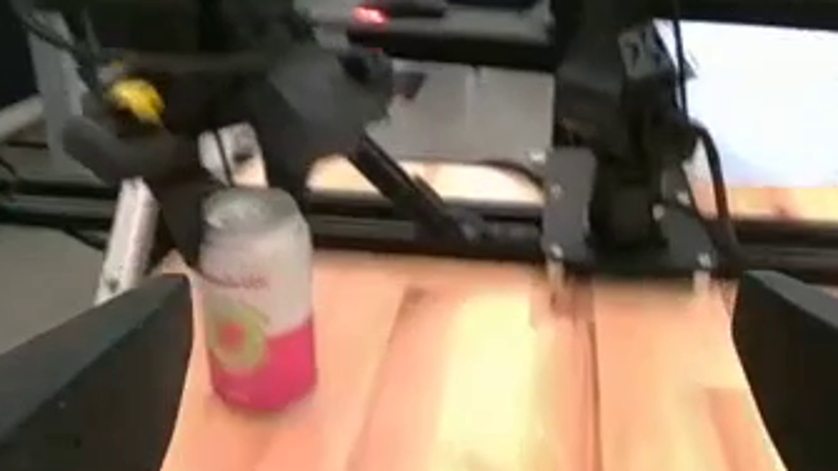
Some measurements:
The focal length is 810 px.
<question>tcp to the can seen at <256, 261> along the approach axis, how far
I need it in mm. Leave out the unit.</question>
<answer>294</answer>
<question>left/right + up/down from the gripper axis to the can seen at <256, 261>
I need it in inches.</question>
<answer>left by 3; down by 6</answer>
